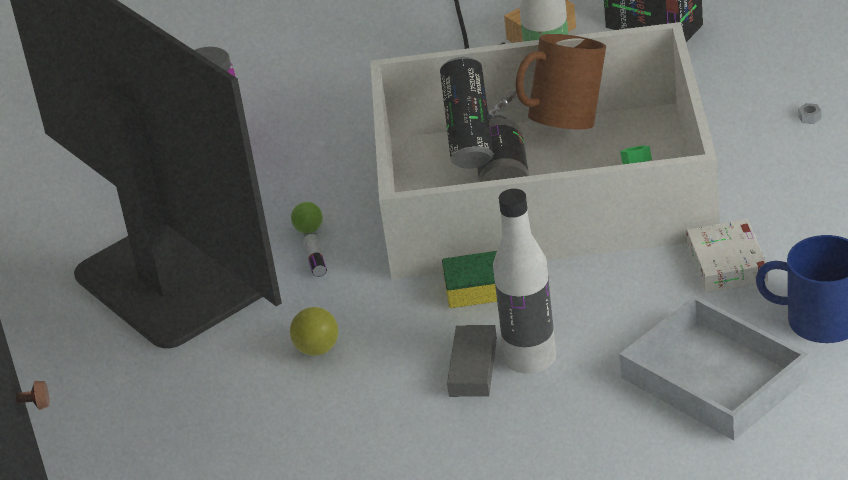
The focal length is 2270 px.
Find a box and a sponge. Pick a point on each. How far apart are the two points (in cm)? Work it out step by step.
Box: at (472, 361), depth ~ 258.3 cm
Sponge: at (470, 279), depth ~ 268.0 cm
Offset in the image plane ~ 9.2 cm
Depth offset = 268.0 - 258.3 = 9.7 cm
Straight-line distance = sqrt(offset in the image plane**2 + depth offset**2) = sqrt(9.2**2 + 9.7**2) = 13.4 cm
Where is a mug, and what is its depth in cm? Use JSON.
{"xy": [563, 82], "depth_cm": 283.5}
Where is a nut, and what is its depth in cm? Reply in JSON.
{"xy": [809, 113], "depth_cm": 289.8}
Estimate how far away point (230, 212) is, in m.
2.542
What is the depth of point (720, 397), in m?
2.517
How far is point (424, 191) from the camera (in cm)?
268.2
